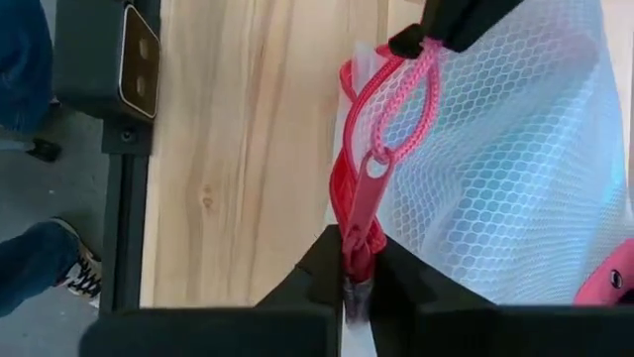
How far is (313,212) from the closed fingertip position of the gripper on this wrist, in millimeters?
96

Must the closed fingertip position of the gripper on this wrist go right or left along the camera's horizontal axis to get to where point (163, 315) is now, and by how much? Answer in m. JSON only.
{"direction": "left", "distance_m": 0.027}

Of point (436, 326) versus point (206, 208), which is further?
point (206, 208)

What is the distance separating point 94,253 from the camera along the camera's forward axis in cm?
86.5

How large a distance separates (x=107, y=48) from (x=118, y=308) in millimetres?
137

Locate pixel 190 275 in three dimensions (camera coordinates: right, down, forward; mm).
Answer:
(-75, 55, 187)

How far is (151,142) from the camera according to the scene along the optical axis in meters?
0.18

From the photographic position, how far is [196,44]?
0.619 ft

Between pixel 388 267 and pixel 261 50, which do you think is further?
pixel 261 50

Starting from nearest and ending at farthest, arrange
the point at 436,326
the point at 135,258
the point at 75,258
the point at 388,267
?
1. the point at 436,326
2. the point at 388,267
3. the point at 135,258
4. the point at 75,258

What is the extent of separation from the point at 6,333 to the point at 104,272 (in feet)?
3.37

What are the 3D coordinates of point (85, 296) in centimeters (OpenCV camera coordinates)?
(-59.5, 29.3, 81.0)

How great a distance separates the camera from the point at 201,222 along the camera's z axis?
18.8cm

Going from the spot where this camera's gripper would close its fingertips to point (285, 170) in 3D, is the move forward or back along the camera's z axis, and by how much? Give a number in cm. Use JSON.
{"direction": "forward", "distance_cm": 9.1}

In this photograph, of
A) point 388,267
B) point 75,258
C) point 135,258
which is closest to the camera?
point 388,267

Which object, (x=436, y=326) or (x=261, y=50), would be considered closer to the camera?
(x=436, y=326)

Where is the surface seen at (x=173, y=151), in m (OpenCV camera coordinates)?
(-0.084, -0.017, 0.185)

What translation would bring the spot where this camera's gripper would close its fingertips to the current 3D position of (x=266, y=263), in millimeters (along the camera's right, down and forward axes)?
(-42, 32, 88)

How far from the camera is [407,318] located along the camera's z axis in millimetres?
60

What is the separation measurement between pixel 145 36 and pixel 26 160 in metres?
0.97

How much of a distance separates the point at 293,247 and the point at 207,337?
0.551 ft

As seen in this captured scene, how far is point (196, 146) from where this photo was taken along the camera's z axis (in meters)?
0.19

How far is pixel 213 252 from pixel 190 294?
0.03 m

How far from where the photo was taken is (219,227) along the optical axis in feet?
0.63

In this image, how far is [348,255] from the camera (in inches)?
3.39

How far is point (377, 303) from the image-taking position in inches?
3.14

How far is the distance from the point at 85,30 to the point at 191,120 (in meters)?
0.07
